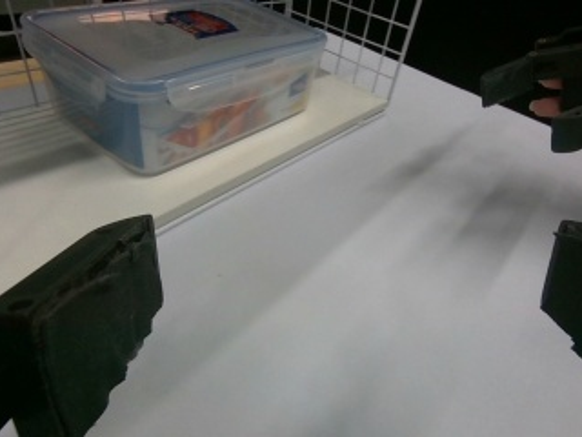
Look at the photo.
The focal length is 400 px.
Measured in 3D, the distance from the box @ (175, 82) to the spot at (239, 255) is 11.0cm.
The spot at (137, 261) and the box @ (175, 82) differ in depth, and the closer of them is the spot at (137, 261).
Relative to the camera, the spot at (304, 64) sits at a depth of 32.0cm.
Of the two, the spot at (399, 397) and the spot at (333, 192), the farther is the spot at (333, 192).
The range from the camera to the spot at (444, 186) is 33.4cm.
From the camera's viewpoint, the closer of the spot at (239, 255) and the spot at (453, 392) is the spot at (453, 392).
